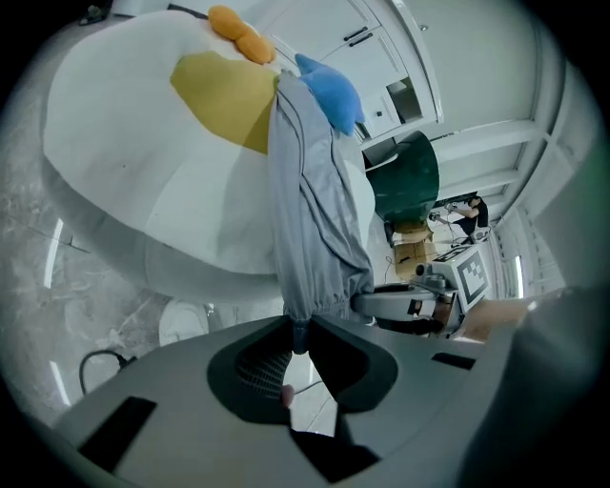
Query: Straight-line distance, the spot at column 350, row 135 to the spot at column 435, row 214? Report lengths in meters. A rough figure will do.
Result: Somewhere around 3.33m.
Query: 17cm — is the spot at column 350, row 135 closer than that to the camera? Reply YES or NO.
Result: NO
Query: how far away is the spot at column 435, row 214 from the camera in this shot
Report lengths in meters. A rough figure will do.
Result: The camera is 2.40m from the spot at column 435, row 214.
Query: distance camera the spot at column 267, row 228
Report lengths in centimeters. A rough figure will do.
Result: I'd estimate 17cm.
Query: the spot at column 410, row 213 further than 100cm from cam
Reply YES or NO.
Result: YES
